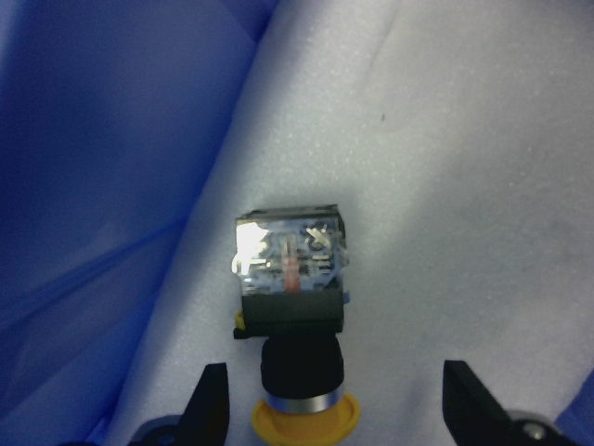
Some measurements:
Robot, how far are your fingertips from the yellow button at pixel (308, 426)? ~2.1 cm
